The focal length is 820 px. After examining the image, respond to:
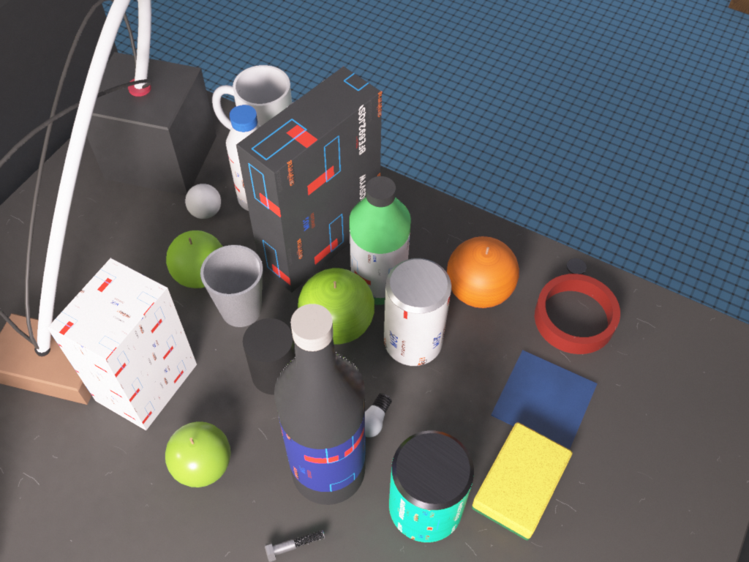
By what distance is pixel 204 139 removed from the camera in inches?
41.33

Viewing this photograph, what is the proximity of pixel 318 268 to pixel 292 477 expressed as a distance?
25.6 centimetres

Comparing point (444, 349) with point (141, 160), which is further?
point (141, 160)

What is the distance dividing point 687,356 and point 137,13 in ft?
7.211

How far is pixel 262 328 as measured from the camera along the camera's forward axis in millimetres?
845

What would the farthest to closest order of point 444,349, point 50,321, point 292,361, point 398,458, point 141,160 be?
point 141,160 > point 444,349 > point 50,321 > point 398,458 > point 292,361

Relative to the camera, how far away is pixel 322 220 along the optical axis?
2.988ft

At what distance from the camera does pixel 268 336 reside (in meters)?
0.840

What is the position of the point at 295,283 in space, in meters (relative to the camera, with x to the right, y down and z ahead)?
(-0.092, 0.003, 0.952)

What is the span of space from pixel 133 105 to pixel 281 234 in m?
0.256

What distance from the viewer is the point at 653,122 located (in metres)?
2.339

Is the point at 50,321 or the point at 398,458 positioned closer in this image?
the point at 398,458

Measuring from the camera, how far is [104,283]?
0.775 m

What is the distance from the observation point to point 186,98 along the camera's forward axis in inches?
38.07

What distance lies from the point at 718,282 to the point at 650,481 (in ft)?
4.427

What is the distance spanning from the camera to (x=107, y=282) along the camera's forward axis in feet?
2.543

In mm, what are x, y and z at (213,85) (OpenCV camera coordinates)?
(-472, -573, 2406)
